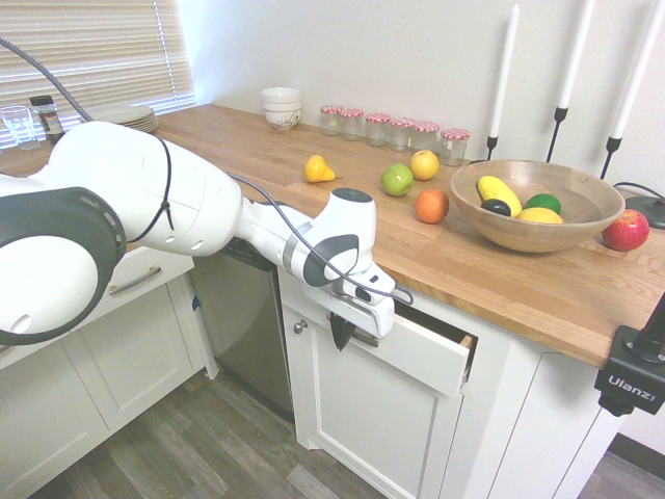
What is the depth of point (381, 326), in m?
0.695
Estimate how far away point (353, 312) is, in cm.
73.6
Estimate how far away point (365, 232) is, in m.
0.640
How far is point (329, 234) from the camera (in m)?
0.589
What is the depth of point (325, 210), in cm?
61.5
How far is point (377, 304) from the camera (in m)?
0.681
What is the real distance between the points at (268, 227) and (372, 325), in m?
0.258
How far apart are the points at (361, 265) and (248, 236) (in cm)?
19.2
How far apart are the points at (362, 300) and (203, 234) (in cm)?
35.7
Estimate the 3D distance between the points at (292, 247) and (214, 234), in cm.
19.1
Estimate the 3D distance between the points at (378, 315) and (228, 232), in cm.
34.6
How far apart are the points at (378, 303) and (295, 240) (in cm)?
18.8
